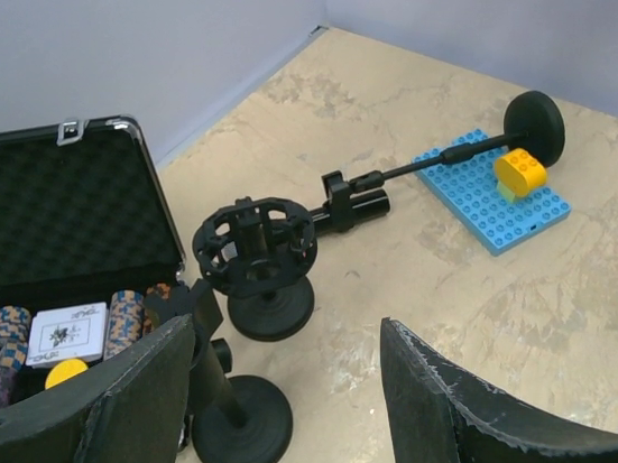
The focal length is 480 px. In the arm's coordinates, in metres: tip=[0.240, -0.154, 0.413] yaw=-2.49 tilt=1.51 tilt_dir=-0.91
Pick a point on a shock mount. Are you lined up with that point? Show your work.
Shock mount: at (256, 242)
Spot straight below the gripper: below the picture
Offset right in the picture ≈ -0.063 m
Offset up in the picture ≈ 0.203 m
Picture right, in the arm's axes = (cos(yaw), sin(yaw)) = (cos(-2.49), sin(-2.49)) = (-0.795, -0.606)
Picture up, in the arm's axes = (-sin(yaw), cos(yaw)) = (0.606, -0.795)
Move = offset right × picture right + offset up × picture up = -0.063 × (-0.795, -0.606) + 0.203 × (0.606, -0.795) = (0.173, -0.123) m
New position = tip + move = (0.240, -0.154) + (0.173, -0.123) = (0.413, -0.277) m
Distance to move = √(0.173² + (-0.123)²) = 0.212 m
Lined up (within 0.02 m)? 0.212 ≥ 0.02, so no
